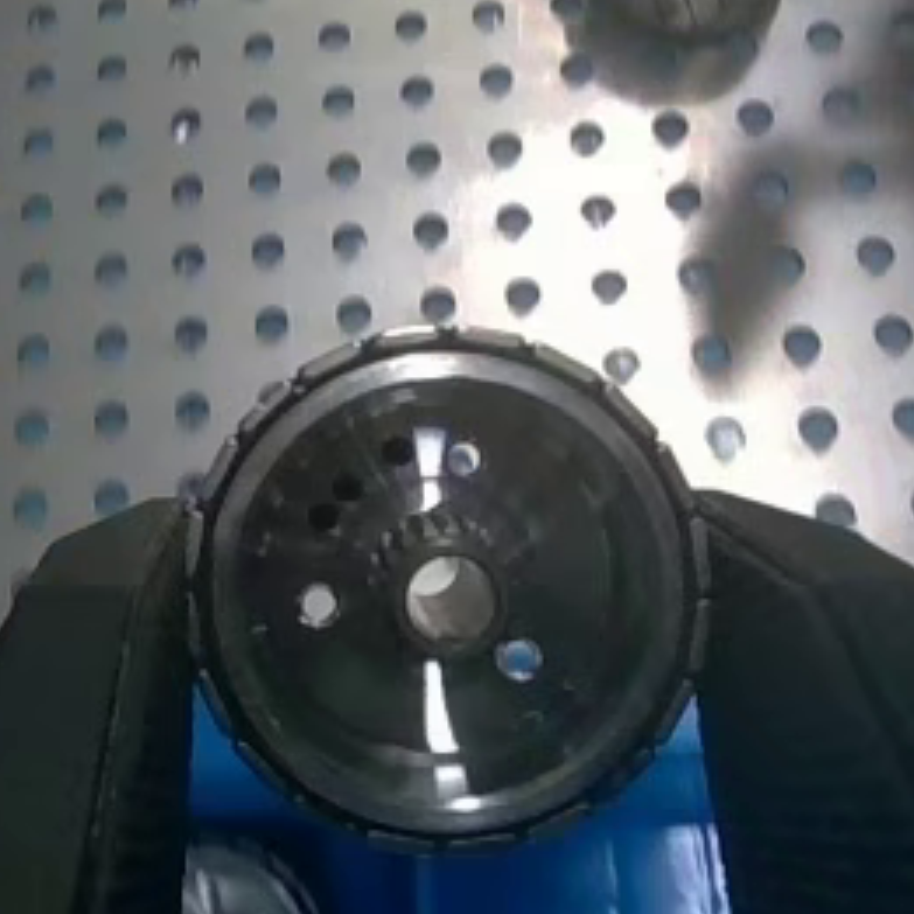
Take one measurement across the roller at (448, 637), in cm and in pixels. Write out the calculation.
Real size ≈ 3.7 cm
Opposite edges: (448, 330), (448, 849)
Size in the image = 849 - 330 = 519 px
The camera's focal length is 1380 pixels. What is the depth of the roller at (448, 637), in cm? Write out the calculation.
Distance = focal length * real size / size in the image = 1380 * 3.7 / 519 = 9.8 cm
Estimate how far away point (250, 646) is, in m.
0.101
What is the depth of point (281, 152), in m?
0.263
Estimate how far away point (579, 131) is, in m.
0.253
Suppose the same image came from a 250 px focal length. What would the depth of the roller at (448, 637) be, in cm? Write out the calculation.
Distance = focal length * real size / size in the image = 250 * 3.7 / 519 = 1.8 cm
